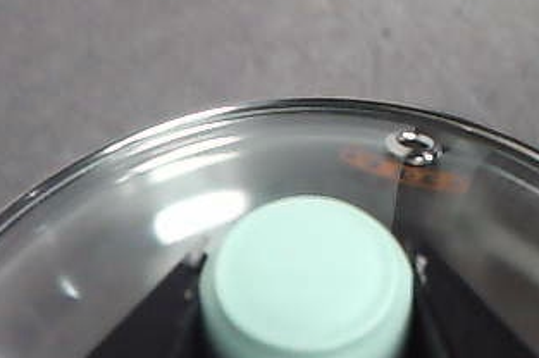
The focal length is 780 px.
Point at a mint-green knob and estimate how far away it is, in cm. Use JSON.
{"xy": [307, 281], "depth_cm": 10.9}
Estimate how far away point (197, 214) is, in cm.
18.5
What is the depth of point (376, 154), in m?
0.192
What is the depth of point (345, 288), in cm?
10.8
